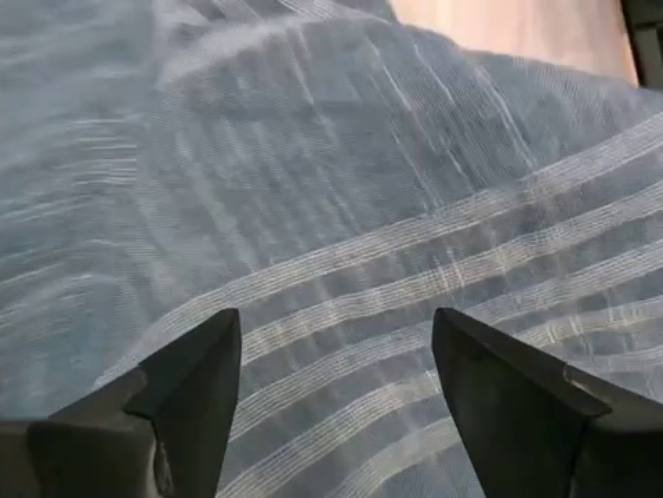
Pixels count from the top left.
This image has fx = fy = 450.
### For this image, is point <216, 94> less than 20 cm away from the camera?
yep

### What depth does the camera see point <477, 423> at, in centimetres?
8.7 cm

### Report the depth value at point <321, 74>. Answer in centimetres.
12.6 cm

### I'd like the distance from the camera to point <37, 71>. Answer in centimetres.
14.0 cm

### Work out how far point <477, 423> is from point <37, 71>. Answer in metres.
0.164 m

